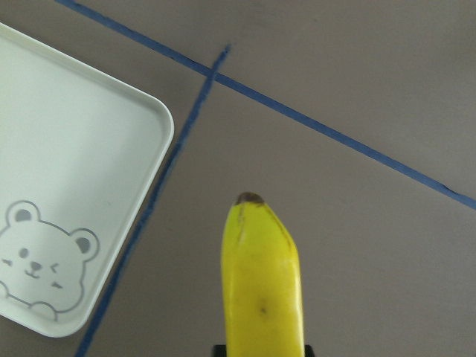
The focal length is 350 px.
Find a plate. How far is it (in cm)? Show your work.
Pixel: (67, 171)
Endpoints: (87, 65), (87, 320)
Apparent size = 320 − 65 = 255 px
True size ≈ 26.9 cm
Distance = focal length × true size ÷ apparent size = 350 × 26.9 ÷ 255 = 36.9 cm
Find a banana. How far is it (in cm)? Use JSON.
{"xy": [265, 282], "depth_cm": 12.8}
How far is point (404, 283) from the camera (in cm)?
38.6
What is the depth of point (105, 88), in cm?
37.4
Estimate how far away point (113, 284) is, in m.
0.366
